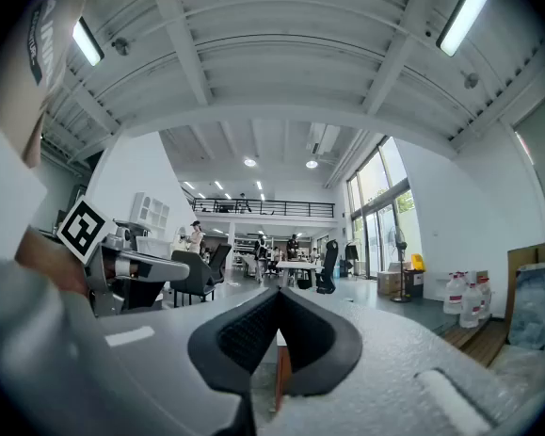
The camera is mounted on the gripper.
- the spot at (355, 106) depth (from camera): 1211 millimetres.
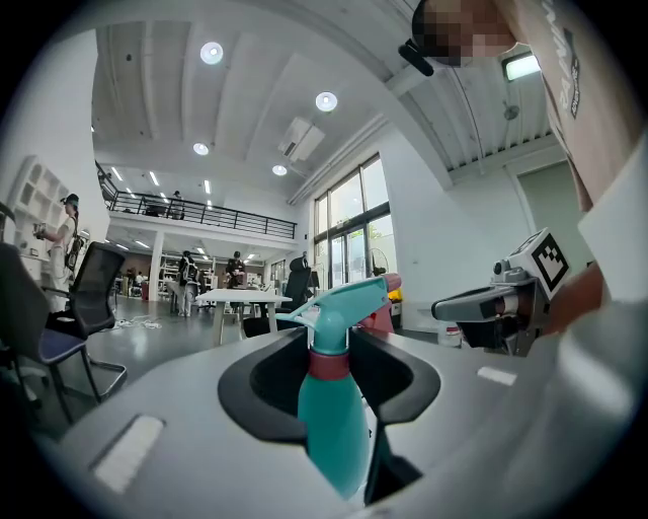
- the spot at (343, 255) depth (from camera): 4511 millimetres.
